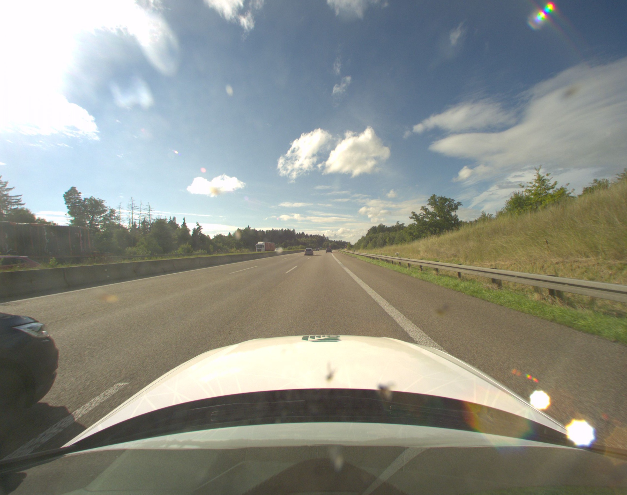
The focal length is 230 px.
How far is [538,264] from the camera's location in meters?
9.07

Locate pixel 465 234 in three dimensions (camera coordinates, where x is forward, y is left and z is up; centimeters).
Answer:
(1729, -1085, 87)

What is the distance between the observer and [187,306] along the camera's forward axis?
6.23 m

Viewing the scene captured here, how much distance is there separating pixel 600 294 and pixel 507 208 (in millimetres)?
13304

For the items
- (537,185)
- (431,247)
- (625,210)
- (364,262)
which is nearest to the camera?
(625,210)

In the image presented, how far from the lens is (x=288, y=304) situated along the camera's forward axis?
629 cm

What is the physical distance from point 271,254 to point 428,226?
3959 cm

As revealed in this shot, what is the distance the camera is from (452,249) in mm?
16235

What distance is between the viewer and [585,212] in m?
10.1

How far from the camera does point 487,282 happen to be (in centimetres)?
805

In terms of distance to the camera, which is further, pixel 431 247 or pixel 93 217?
pixel 93 217

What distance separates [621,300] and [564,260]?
5283mm

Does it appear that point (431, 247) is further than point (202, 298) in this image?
Yes

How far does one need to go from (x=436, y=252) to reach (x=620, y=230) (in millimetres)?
11313

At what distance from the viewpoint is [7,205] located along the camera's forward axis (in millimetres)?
64378

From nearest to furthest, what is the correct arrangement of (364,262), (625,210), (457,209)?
(625,210) → (364,262) → (457,209)

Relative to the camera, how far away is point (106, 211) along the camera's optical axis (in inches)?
2846

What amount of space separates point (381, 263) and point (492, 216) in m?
8.24

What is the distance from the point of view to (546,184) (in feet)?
47.7

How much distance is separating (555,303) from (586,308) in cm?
91

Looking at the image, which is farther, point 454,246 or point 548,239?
point 454,246

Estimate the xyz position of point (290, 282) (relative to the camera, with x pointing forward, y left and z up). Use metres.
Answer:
(10.43, 1.20, -1.60)

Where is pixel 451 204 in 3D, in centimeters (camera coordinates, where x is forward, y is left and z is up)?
(5971, -3403, 1044)
